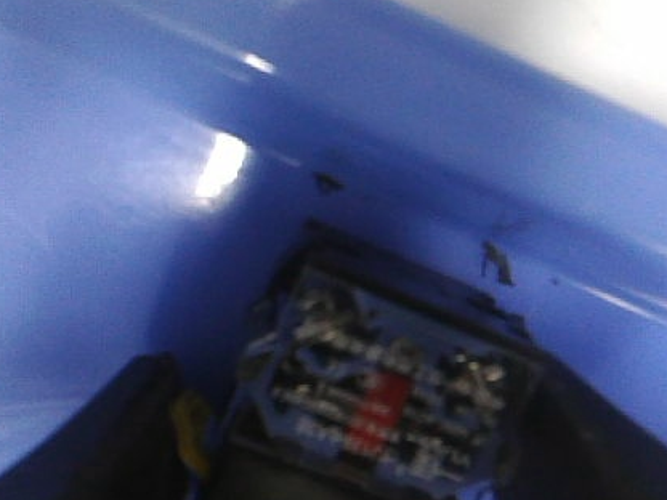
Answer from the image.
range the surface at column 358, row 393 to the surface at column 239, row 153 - 4.6 centimetres
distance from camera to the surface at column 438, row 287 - 11.2 centimetres
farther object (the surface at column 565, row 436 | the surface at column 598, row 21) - the surface at column 598, row 21
